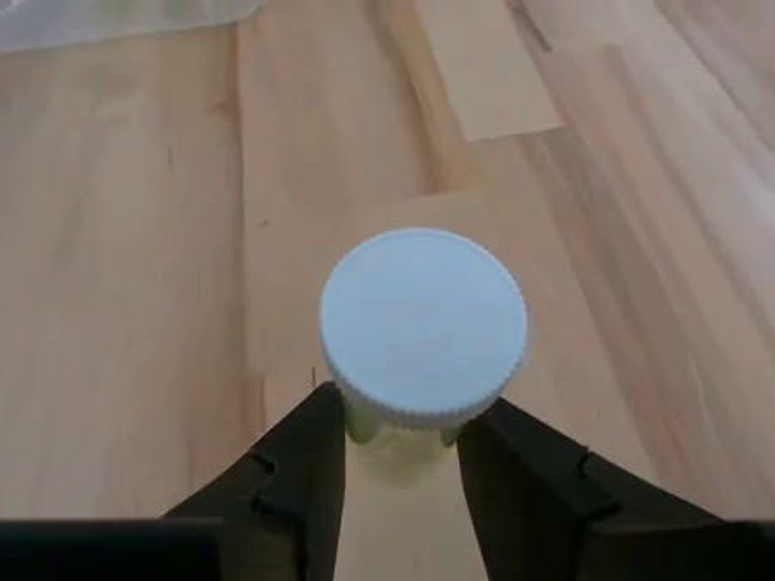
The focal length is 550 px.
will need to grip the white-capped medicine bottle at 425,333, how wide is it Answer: 1.0 inches
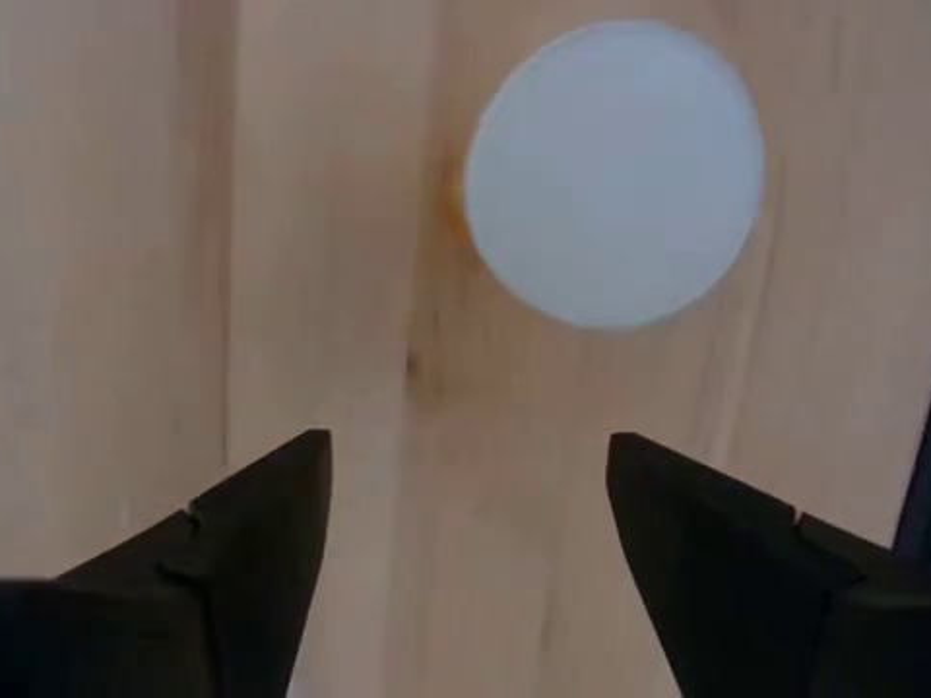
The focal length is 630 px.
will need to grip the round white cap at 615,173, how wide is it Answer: 1.9 inches
